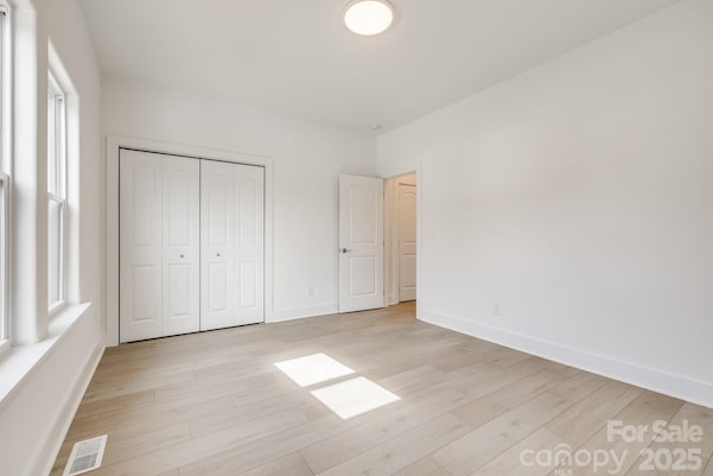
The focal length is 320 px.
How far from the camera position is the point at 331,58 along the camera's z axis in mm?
2869

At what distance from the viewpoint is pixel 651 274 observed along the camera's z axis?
2.34 m

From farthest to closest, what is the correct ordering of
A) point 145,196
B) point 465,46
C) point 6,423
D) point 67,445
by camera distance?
point 145,196 > point 465,46 > point 67,445 > point 6,423

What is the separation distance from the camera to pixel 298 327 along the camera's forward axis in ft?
12.6

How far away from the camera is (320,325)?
3.88 metres

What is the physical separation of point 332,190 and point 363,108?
3.86 ft

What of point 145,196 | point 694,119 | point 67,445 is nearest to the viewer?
point 67,445

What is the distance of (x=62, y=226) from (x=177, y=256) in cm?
135

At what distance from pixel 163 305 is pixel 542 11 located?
14.0ft

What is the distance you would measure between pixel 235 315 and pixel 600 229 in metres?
3.76

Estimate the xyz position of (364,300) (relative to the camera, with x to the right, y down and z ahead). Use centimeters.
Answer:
(12, 94, 474)

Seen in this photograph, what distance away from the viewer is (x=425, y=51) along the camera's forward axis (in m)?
2.77

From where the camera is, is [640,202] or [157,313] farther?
[157,313]

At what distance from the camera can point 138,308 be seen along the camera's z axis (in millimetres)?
3262

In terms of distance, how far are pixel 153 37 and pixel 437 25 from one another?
226cm

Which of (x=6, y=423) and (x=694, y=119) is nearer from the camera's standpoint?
(x=6, y=423)

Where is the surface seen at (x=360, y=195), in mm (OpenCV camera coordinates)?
(46, -626, 4672)

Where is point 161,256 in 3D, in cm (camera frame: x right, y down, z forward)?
(-209, 20, 338)

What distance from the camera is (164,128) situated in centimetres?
338

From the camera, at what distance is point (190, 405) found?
203cm

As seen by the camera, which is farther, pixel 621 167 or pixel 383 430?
pixel 621 167

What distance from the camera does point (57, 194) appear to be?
211 centimetres

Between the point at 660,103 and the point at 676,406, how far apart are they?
2048 mm
